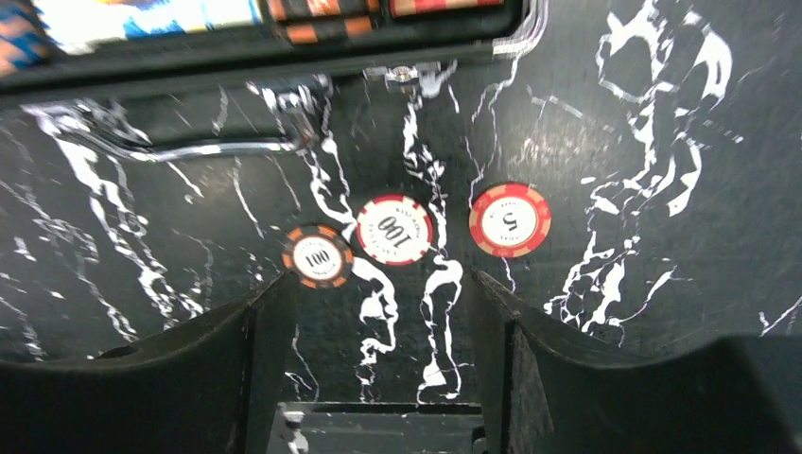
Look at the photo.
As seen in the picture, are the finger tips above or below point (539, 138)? In the picture, the finger tips are below point (539, 138).
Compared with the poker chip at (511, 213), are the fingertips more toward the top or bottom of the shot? The fingertips are nearer the bottom of the shot than the poker chip at (511, 213).
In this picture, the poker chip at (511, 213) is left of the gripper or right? It's right for the poker chip at (511, 213).
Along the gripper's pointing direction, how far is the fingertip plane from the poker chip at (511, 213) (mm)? Approximately 54 mm.
